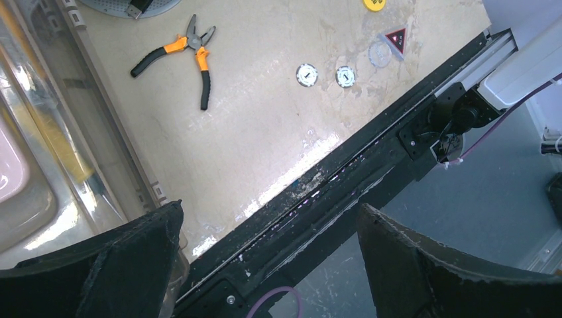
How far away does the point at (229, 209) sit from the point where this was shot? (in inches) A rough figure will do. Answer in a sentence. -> In this image, the depth of the point at (229, 209) is roughly 18 inches.
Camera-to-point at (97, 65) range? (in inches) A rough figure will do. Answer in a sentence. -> The point at (97, 65) sits 12 inches from the camera.
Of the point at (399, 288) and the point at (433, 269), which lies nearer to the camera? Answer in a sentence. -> Of the point at (433, 269) and the point at (399, 288), the one nearer the lens is the point at (433, 269).
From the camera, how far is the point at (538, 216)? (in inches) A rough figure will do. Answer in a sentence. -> In camera coordinates, the point at (538, 216) has a depth of 28 inches.
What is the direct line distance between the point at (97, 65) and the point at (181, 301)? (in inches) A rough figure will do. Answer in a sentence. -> The distance from the point at (97, 65) to the point at (181, 301) is 14 inches.
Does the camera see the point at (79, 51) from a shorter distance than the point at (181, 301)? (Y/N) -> Y
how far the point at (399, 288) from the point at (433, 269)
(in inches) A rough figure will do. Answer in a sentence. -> The point at (399, 288) and the point at (433, 269) sit about 1 inch from each other.
